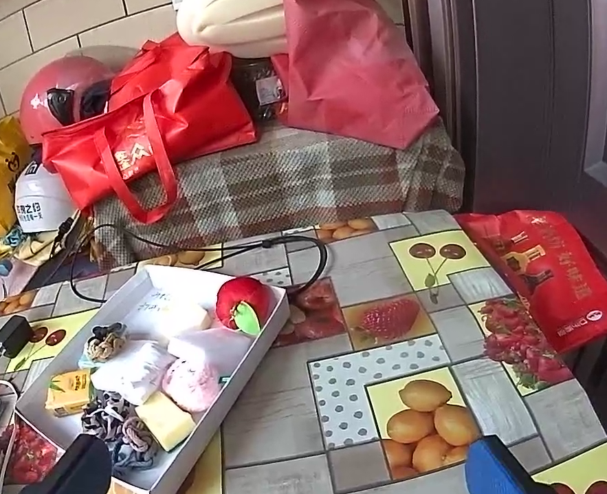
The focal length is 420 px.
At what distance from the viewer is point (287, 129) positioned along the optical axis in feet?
2.719

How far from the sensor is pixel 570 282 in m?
0.657

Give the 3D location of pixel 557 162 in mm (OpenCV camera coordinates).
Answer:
(510, -190, 739)

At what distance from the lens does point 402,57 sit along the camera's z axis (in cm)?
68.8

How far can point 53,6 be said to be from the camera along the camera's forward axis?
0.822 meters

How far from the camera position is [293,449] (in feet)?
1.267

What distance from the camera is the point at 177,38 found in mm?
796

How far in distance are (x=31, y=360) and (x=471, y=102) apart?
88.5 centimetres

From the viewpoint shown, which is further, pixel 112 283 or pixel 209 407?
pixel 112 283

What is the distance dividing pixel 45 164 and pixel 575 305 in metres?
1.022

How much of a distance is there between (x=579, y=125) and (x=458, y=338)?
0.504 metres

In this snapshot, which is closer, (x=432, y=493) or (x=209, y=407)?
(x=432, y=493)

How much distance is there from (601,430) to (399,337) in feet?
0.865

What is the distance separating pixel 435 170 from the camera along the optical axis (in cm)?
76.3

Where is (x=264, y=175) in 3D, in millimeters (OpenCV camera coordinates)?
(-71, -133, 782)

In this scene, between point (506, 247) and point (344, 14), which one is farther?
point (506, 247)

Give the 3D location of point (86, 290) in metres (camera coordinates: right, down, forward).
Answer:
(-0.384, 0.066, 0.682)

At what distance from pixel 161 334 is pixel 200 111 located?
1.299ft

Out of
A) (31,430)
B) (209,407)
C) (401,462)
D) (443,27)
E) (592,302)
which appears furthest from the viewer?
(443,27)

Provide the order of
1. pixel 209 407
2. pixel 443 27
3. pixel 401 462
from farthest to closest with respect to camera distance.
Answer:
1. pixel 443 27
2. pixel 209 407
3. pixel 401 462

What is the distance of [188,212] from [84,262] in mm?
287

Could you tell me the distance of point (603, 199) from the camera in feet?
2.033

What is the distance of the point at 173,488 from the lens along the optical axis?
346mm
